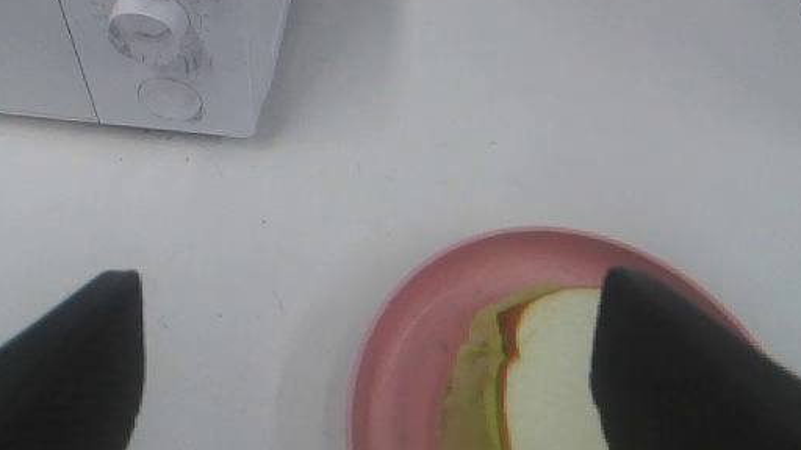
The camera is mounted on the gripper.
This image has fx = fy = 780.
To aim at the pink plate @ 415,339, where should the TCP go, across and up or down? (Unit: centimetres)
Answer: 2.7 right and 17.7 down
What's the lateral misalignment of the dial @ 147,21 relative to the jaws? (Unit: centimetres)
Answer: 10.2 left
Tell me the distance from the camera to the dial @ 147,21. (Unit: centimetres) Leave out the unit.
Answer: 37.3
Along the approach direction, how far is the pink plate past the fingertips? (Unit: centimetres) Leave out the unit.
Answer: 23.6
